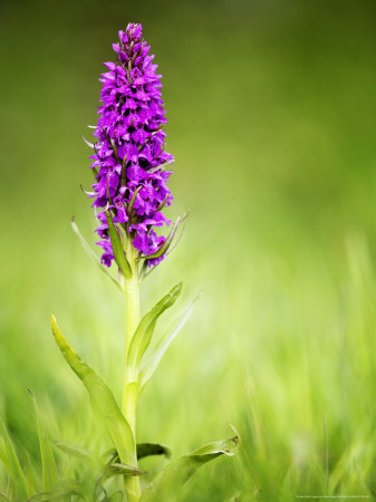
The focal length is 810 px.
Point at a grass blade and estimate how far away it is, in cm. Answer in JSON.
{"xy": [46, 453], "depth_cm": 32.9}
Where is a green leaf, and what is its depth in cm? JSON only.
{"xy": [99, 399], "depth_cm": 33.3}
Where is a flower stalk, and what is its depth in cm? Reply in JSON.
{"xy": [131, 386], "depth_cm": 34.8}
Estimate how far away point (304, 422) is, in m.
0.431
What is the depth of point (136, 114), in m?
0.343
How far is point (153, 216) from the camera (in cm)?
35.6
